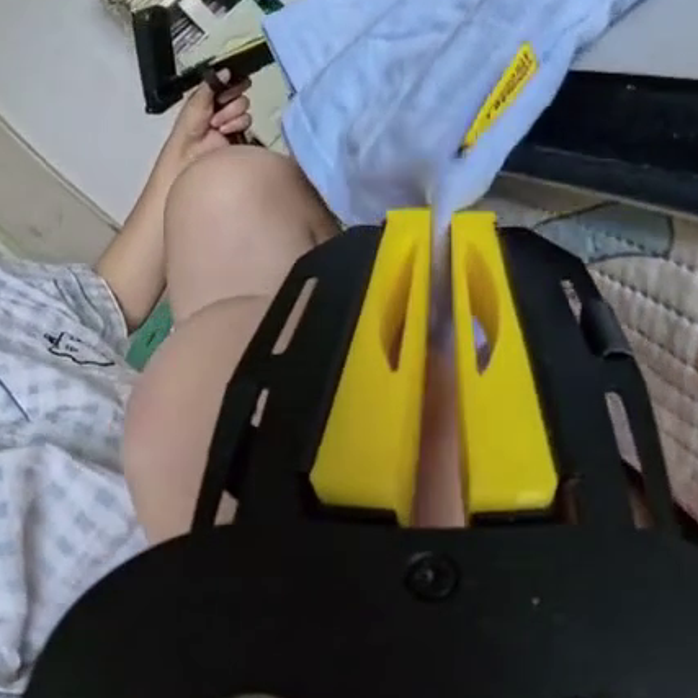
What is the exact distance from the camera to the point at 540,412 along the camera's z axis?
2.76 inches

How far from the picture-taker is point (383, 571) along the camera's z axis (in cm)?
5.4

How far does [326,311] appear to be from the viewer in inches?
3.60

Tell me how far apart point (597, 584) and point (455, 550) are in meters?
0.018

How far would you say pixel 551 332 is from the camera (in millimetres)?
80

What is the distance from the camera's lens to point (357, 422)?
0.075 metres

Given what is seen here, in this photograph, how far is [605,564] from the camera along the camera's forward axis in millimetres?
49

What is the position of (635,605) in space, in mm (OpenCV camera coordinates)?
(31, 33, 45)

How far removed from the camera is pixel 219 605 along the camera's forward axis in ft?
0.176

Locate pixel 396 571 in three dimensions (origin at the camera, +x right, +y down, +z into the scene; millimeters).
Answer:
(5, 27, 54)

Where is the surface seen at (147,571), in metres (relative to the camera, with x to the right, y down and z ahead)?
(-0.027, 0.031, 0.058)

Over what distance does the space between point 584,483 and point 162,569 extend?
0.192 feet

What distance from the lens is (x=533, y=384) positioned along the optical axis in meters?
0.074

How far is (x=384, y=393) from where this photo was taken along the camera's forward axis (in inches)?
3.07
